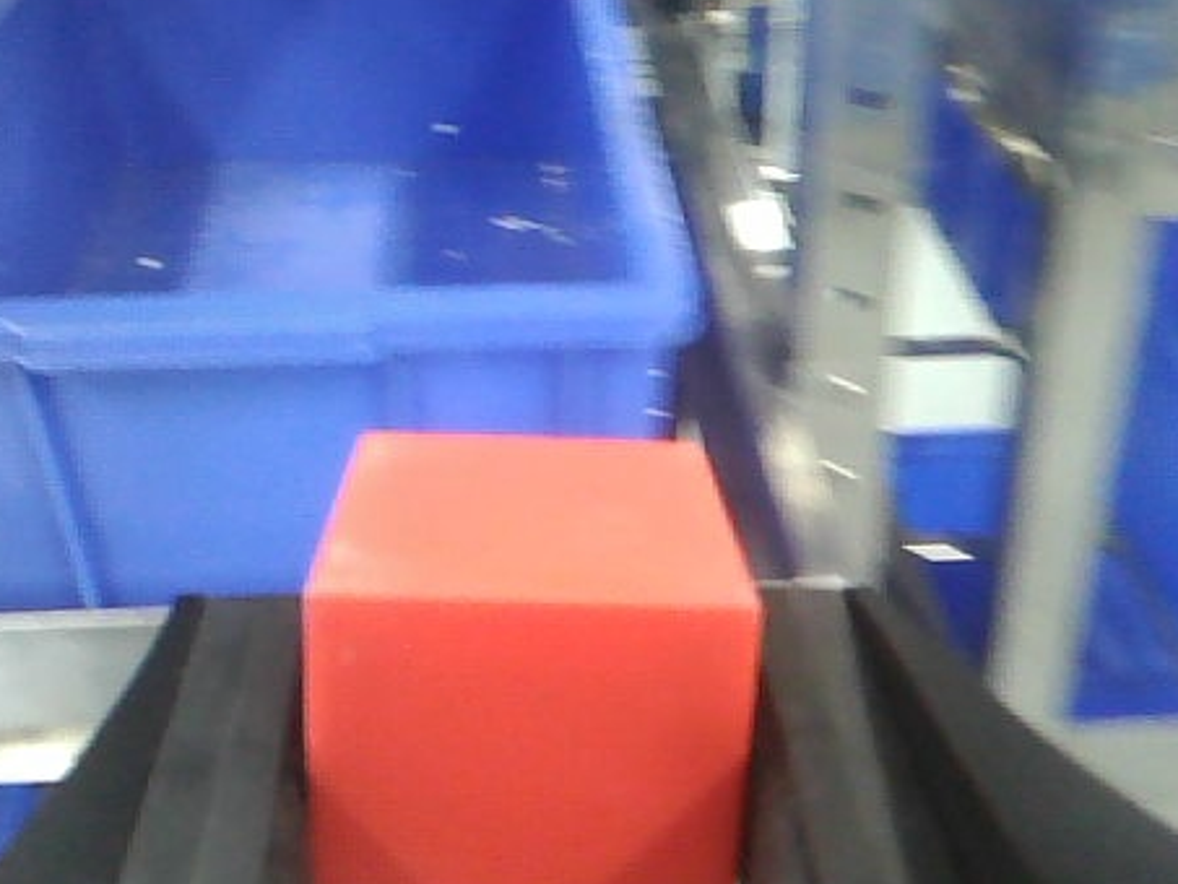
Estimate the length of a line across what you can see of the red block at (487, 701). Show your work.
Actual size ~ 3.4 cm
Opposite edges: (305, 696), (755, 710)
Apparent size = sqrt((755 - 305)**2 + (710 - 696)**2) = 450 px
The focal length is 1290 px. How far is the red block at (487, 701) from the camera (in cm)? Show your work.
Distance from the camera = focal length * actual size / apparent size = 1290 * 3.4 / 450 = 9.7 cm
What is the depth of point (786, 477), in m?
0.699
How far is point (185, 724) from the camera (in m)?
0.095
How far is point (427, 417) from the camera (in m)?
0.498
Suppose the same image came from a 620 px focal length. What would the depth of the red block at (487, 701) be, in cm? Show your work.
Distance from the camera = focal length * actual size / apparent size = 620 * 3.4 / 450 = 4.7 cm
